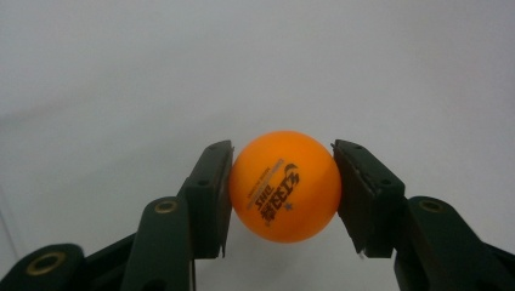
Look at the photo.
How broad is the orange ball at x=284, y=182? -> Just about 3.6 centimeters.
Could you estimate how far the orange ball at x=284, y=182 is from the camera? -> Estimated at 7.9 centimeters.
